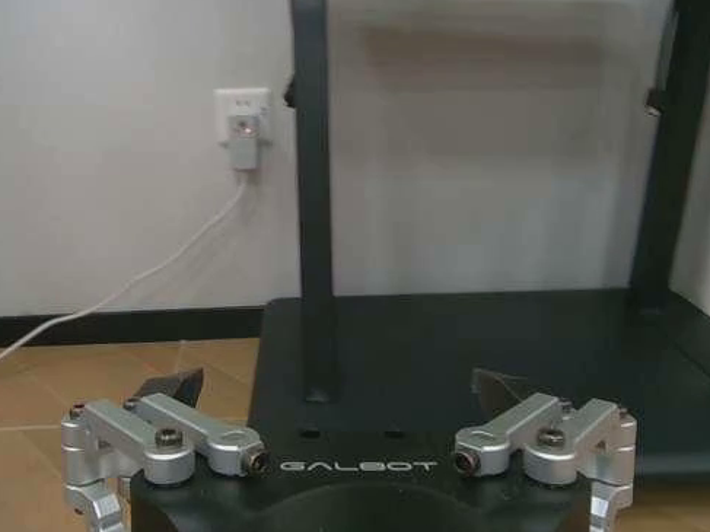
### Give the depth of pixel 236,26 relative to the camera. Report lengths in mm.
The camera is 839 millimeters from pixel 236,26.

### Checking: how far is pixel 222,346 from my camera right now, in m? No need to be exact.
1.01 meters or so.

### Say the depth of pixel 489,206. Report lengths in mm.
Roughly 1000 millimeters from the viewpoint.

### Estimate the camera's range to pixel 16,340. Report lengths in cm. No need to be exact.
Somewhere near 97 centimeters.

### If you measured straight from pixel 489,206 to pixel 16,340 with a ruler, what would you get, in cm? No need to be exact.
It comes to 87 centimeters.

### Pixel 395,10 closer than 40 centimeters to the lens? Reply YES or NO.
NO

